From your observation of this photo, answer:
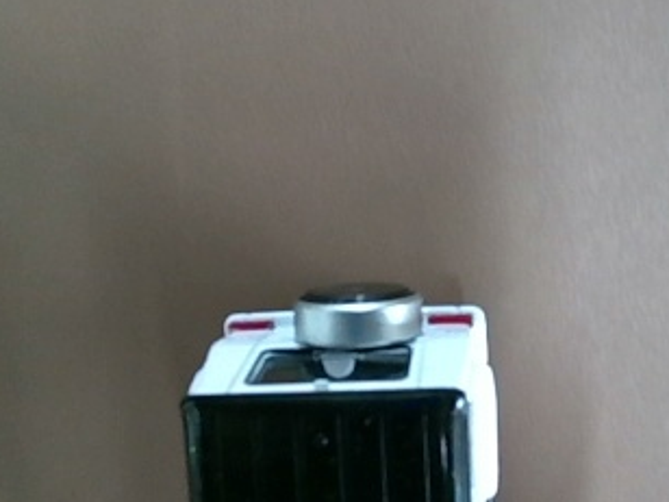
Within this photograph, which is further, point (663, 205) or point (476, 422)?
point (663, 205)

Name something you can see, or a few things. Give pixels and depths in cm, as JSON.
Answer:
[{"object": "silver spare wheel", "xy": [357, 318], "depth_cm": 12.8}, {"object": "jeep", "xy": [339, 487], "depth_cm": 11.9}]

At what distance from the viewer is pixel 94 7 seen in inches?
6.68

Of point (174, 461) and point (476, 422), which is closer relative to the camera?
point (476, 422)

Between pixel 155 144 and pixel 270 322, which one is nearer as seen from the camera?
pixel 270 322

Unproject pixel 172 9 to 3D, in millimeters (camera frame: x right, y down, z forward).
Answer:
(-31, -47, 168)

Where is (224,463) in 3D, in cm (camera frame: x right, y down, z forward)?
(-1.6, 3.1, 12.1)

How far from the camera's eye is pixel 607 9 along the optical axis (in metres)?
0.156

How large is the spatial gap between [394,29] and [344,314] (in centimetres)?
6.3

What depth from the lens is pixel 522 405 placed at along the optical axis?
0.542 ft

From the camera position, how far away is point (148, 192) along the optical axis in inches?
6.76

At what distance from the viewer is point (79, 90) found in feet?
0.563

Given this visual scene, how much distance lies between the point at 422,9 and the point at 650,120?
48 mm

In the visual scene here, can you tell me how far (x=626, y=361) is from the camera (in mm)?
162

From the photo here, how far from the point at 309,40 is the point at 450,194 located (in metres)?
0.040

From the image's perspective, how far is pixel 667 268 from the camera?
0.522 ft

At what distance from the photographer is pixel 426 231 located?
16.5 centimetres
